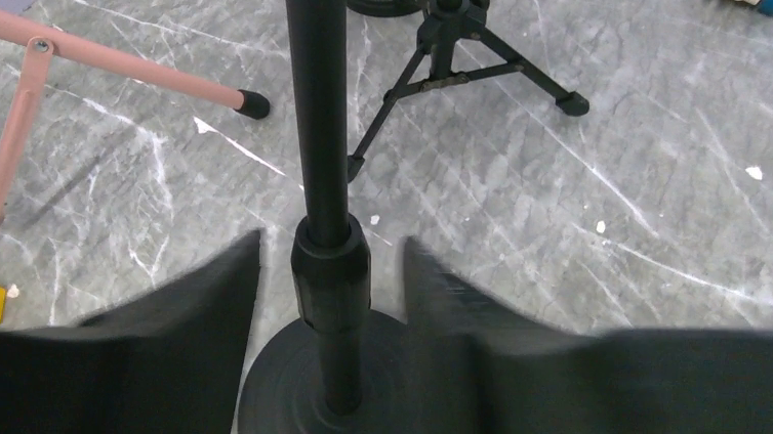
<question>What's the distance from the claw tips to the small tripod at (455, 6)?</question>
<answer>about 0.173 m</answer>
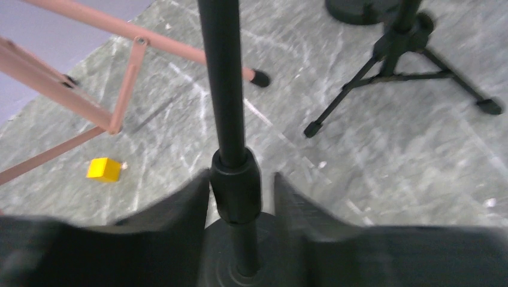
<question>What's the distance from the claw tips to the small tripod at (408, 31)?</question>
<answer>about 0.174 m</answer>
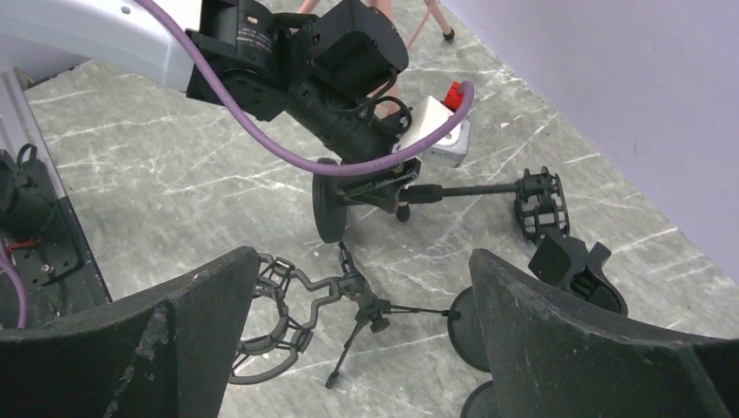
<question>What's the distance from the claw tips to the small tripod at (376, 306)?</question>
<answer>about 0.270 m</answer>
